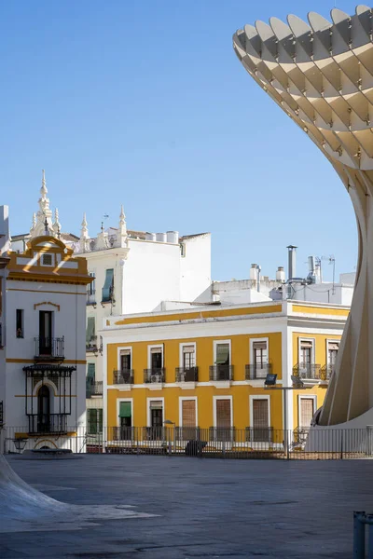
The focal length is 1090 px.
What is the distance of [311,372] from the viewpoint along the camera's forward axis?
5550 cm

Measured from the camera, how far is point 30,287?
49.0 meters

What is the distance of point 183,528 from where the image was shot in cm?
1239

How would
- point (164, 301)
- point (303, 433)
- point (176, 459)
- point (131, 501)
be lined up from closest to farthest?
point (131, 501), point (176, 459), point (303, 433), point (164, 301)

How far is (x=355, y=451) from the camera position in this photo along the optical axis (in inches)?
1363

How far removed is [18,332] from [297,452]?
18303mm

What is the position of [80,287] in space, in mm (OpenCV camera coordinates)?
(-4945, 370, 50969)

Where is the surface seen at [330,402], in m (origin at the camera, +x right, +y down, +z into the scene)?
(4.92, 4.18, 37.22)

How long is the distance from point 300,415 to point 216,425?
4.80 m

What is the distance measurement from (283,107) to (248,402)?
2208 centimetres

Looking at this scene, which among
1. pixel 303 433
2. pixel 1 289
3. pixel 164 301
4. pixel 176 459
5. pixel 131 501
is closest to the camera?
pixel 131 501

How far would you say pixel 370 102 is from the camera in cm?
3366

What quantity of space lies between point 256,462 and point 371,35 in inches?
502

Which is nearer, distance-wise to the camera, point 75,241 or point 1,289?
point 1,289

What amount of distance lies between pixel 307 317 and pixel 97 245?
19.9 m

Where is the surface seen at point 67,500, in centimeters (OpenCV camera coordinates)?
(-173, 322, 1588)

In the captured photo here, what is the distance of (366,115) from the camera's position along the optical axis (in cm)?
3425

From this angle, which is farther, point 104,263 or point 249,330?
point 104,263

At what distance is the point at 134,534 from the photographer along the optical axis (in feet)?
38.8

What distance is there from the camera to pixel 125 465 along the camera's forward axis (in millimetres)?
27359

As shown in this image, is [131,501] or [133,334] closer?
[131,501]

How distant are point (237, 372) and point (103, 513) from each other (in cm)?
4277

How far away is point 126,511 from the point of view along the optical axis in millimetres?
14070
